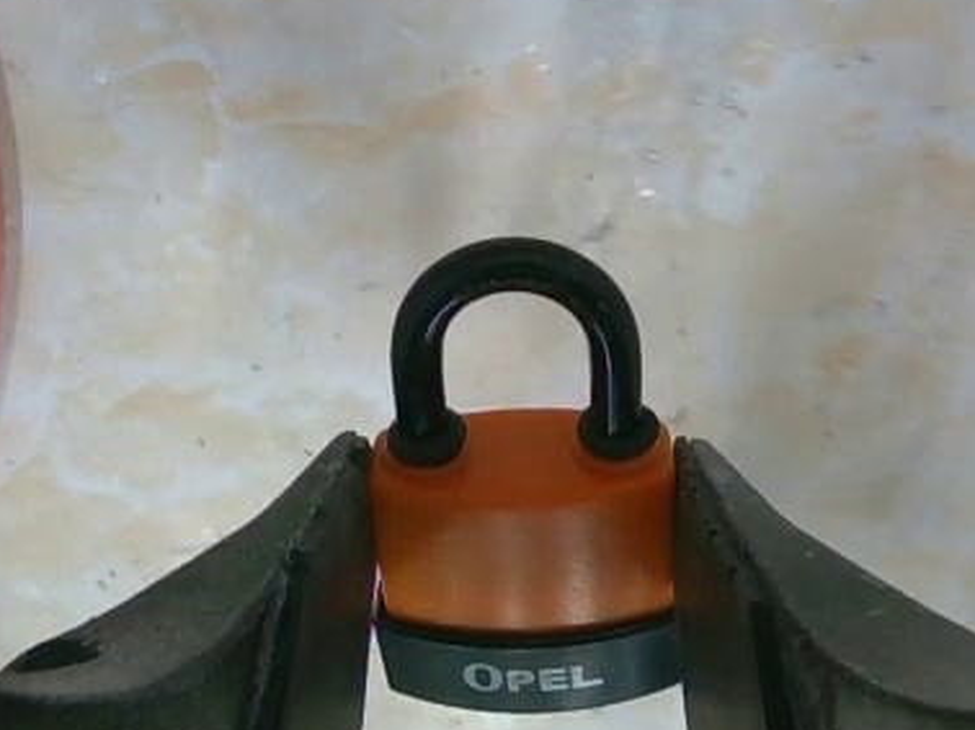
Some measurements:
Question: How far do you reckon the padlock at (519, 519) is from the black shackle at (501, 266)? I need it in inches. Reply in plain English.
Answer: A string stretched from the padlock at (519, 519) to the black shackle at (501, 266) would measure 1.3 in.

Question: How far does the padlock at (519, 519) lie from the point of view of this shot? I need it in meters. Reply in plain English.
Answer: The estimated depth of the padlock at (519, 519) from the camera is 0.129 m.

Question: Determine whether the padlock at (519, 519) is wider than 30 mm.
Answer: Yep.

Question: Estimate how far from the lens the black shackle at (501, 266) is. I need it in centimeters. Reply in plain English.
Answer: The estimated depth of the black shackle at (501, 266) from the camera is 12.3 cm.

